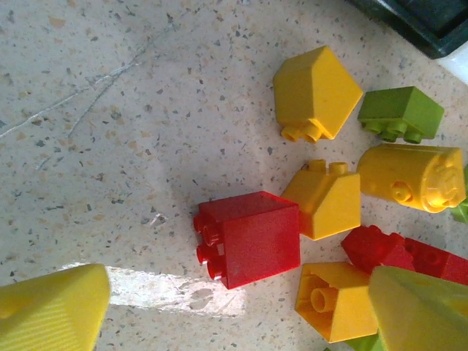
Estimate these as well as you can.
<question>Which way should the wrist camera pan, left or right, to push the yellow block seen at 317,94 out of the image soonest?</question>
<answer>left</answer>
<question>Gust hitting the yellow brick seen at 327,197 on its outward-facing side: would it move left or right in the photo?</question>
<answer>left</answer>
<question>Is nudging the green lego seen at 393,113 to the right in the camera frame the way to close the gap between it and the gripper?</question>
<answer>no</answer>
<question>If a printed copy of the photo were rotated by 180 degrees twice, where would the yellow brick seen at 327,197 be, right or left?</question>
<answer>right</answer>
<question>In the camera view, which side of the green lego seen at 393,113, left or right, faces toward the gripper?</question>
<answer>left</answer>
